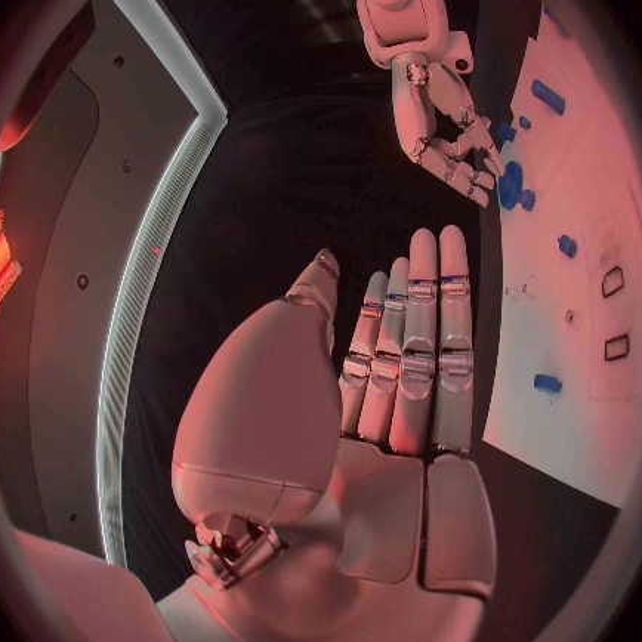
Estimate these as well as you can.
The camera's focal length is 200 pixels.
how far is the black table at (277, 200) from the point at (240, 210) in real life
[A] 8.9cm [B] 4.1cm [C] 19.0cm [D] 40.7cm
[C] 19.0cm
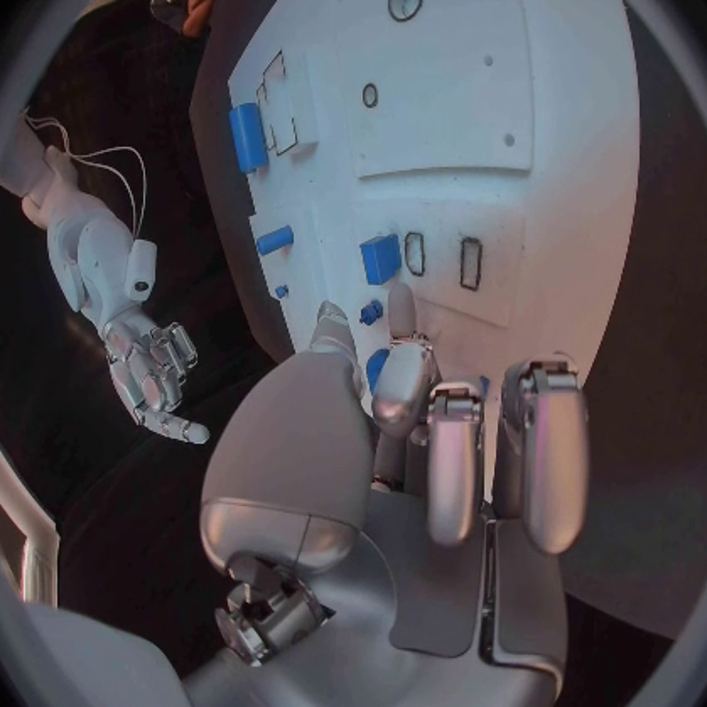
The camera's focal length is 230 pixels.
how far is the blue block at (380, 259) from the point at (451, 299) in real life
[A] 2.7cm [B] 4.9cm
[B] 4.9cm
